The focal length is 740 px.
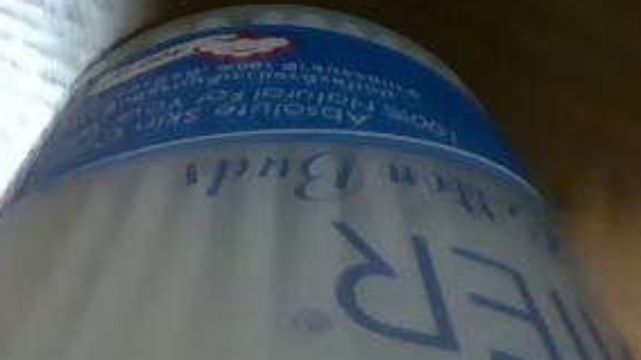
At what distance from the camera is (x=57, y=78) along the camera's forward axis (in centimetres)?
10.1

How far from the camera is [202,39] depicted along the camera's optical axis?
0.291 feet

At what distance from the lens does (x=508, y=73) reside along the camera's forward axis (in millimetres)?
104

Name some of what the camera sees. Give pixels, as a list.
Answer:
- blue label (263, 96)

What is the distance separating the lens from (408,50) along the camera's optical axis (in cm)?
9.5

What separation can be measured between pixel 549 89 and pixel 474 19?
15 mm

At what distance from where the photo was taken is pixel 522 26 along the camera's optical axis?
100mm

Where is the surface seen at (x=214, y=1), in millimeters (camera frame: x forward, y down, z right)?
(97, -24, -14)

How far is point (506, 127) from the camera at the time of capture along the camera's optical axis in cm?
10.8

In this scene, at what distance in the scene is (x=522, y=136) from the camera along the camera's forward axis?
10.9 centimetres

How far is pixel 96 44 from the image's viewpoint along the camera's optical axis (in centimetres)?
9.9

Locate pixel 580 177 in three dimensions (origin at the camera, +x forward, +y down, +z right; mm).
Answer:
(113, 0, 38)
